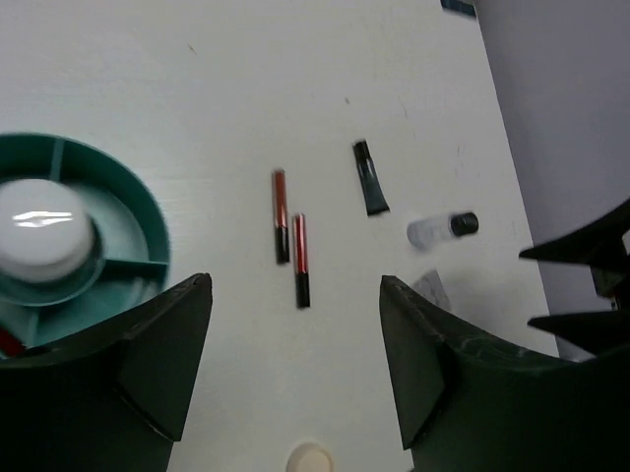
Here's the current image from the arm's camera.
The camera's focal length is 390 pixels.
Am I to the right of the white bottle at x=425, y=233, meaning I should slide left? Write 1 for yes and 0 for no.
0
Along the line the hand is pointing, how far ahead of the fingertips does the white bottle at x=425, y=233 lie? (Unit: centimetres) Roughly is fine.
25
